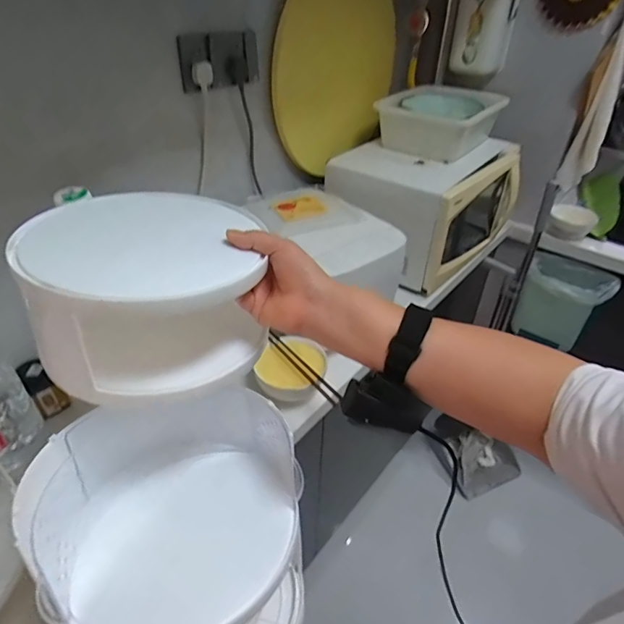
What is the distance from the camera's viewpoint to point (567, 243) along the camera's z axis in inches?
50.77

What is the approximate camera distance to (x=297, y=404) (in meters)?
0.750

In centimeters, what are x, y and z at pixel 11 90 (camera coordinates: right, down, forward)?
(-45.9, -33.9, 67.2)

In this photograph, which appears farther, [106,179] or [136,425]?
[106,179]

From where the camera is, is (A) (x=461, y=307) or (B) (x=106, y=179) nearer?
(B) (x=106, y=179)

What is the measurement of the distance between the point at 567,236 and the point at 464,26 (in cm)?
63.9

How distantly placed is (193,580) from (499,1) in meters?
1.275

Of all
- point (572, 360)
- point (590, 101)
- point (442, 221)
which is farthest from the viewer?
point (590, 101)

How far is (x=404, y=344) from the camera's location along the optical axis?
0.389 metres

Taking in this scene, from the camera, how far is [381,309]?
405mm

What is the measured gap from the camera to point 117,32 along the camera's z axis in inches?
27.57

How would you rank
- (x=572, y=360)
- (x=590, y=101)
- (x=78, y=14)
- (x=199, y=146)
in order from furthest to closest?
1. (x=590, y=101)
2. (x=199, y=146)
3. (x=78, y=14)
4. (x=572, y=360)

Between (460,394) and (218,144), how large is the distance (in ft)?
2.317

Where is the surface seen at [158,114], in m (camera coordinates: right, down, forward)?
(-0.267, -0.345, 0.767)

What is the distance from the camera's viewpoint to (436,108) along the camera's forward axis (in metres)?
1.124

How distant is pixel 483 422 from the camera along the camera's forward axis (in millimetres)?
386

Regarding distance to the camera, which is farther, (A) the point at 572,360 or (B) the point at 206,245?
(B) the point at 206,245

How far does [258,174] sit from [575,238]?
941 millimetres

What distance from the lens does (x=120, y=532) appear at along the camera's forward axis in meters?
0.440

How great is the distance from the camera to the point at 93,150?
75.5 centimetres

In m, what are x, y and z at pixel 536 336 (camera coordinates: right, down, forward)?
(0.697, 0.075, 1.364)

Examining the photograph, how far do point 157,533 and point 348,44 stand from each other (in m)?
1.199

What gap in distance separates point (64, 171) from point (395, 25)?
2.739 ft
